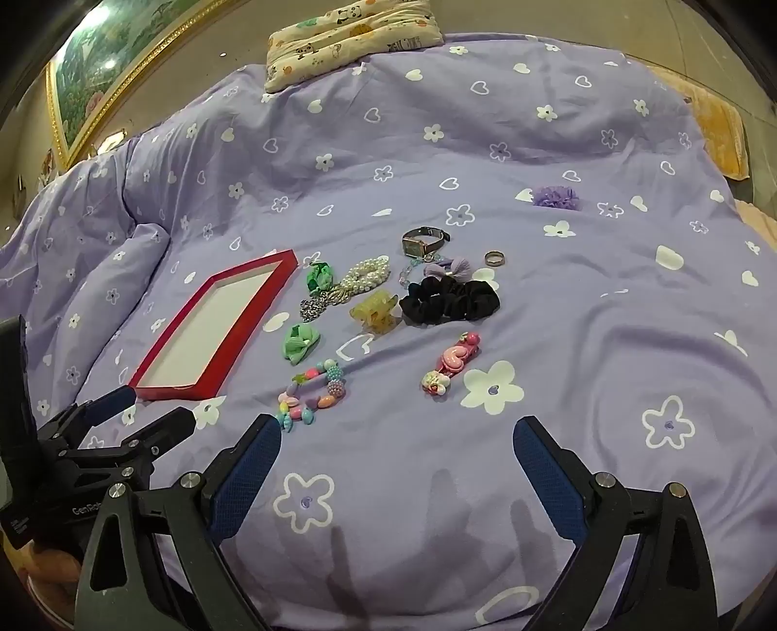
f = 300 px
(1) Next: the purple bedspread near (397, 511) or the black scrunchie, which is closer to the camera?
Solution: The purple bedspread.
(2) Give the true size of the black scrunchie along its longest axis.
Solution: 9.3 cm.
